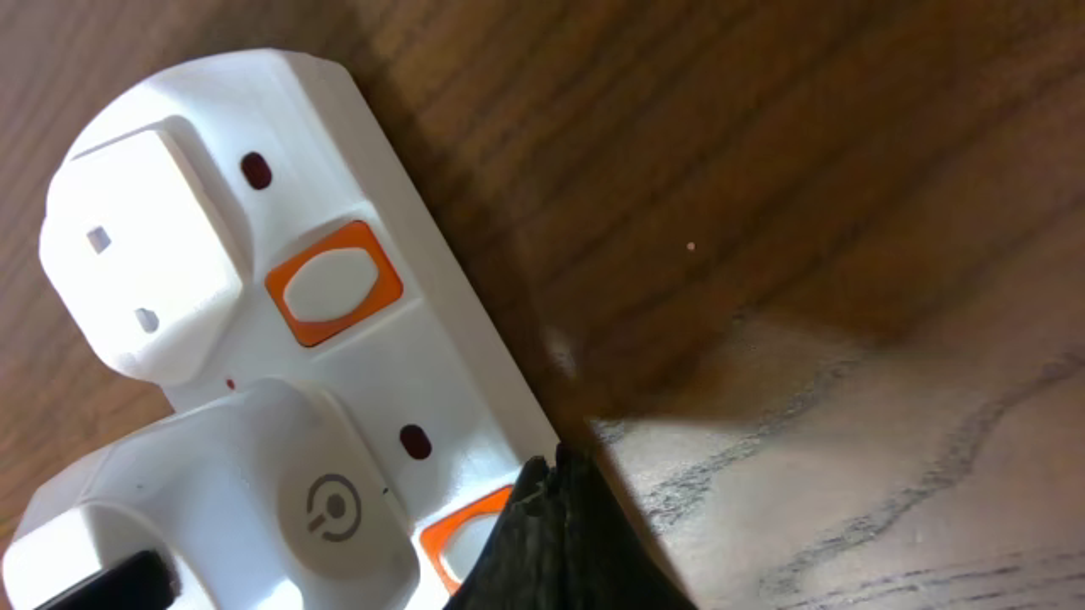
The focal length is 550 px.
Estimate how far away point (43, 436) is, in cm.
17.9
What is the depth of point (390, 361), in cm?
9.7
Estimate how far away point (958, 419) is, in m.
0.088
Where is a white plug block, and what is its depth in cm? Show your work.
Position in the image: (141, 270)
Edges: (86, 155), (195, 373)
Apparent span = sqrt((195 - 86)^2 + (373 - 155)^2) = 244 px
True span: about 4.4 cm
Depth = focal length * true span / apparent span = 550 * 4.4 / 244 = 9.9 cm
